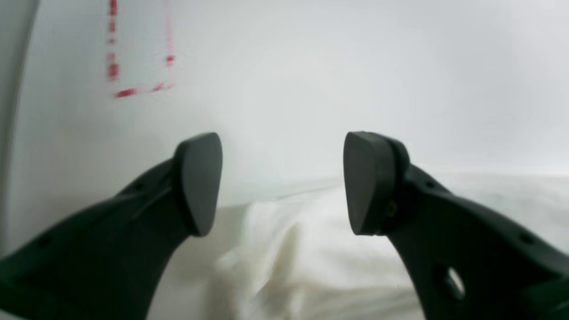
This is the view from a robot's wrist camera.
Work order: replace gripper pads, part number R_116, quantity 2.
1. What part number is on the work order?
The part number is R_116.
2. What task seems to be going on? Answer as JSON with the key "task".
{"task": "handling a cloth"}
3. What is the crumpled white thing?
A piece of white cloth
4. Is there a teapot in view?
No, there is no teapot in view.
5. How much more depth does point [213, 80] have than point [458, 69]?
5.0 cm
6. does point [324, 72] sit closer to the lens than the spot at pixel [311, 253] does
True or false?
false
